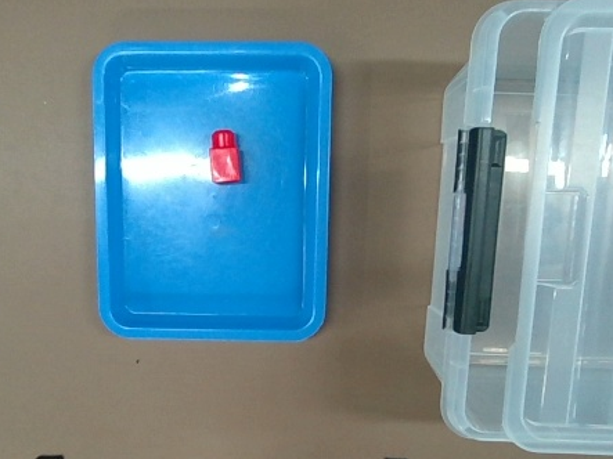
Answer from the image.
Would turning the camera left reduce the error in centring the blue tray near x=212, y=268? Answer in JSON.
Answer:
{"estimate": "yes"}
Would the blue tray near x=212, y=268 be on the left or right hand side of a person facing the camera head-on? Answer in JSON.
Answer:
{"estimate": "right"}
